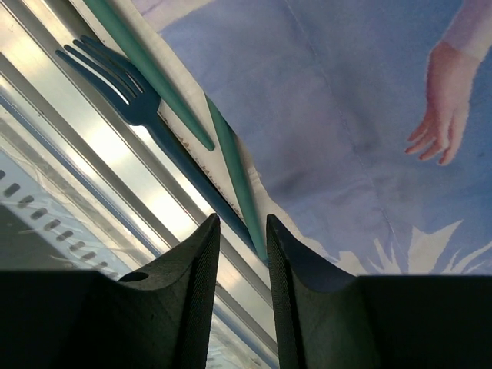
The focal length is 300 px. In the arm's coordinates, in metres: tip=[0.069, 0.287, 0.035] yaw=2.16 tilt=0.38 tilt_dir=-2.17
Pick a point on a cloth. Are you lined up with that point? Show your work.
Cloth: pixel (317, 81)
Spot straight below the gripper: (248, 196)
Offset right in the image ≈ 0.030 m
Offset up in the image ≈ 0.064 m
Image right, in the arm's axes = (cos(yaw), sin(yaw)) = (cos(2.16), sin(2.16)) = (-0.556, 0.831)
Image up, in the arm's axes = (-sin(yaw), cos(yaw)) = (-0.831, -0.556)
Move = offset right × image right + offset up × image up = 0.030 × (-0.556, 0.831) + 0.064 × (-0.831, -0.556) = (-0.070, -0.011) m
Target = tip + move = (0.069, 0.287) + (-0.070, -0.011) = (-0.001, 0.276) m
Distance to move = √((-0.070)² + (-0.011)²) = 0.071 m
Lined up (within 0.02 m)? 0.071 ≥ 0.02, so no
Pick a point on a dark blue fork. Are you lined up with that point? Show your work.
Dark blue fork: pixel (137, 111)
Spot straight below the gripper: (248, 196)
Offset right in the image ≈ -0.052 m
Offset up in the image ≈ 0.049 m
Image right, in the arm's axes = (cos(yaw), sin(yaw)) = (cos(2.16), sin(2.16)) = (-0.556, 0.831)
Image up, in the arm's axes = (-sin(yaw), cos(yaw)) = (-0.831, -0.556)
Move = offset right × image right + offset up × image up = -0.052 × (-0.556, 0.831) + 0.049 × (-0.831, -0.556) = (-0.012, -0.070) m
Target = tip + move = (0.069, 0.287) + (-0.012, -0.070) = (0.057, 0.217) m
Distance to move = √((-0.012)² + (-0.070)²) = 0.071 m
Lined up (within 0.02 m)? 0.071 ≥ 0.02, so no
